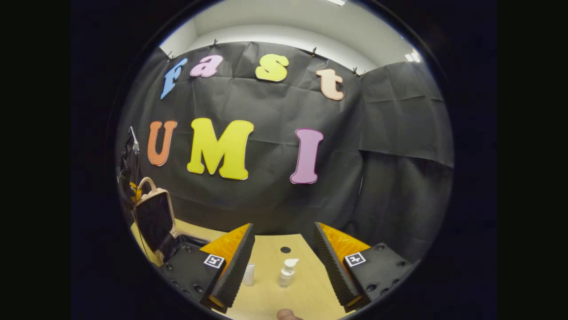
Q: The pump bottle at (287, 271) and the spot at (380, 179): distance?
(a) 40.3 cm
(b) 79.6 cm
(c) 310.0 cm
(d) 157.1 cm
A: b
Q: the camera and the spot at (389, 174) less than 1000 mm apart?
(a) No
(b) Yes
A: b
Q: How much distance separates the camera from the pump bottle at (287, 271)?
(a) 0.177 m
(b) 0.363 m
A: b
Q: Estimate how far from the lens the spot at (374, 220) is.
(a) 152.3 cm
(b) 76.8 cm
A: b
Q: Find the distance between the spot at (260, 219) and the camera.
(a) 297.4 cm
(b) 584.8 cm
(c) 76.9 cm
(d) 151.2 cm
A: c
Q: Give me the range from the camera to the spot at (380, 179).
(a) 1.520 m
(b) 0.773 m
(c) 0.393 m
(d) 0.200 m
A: b
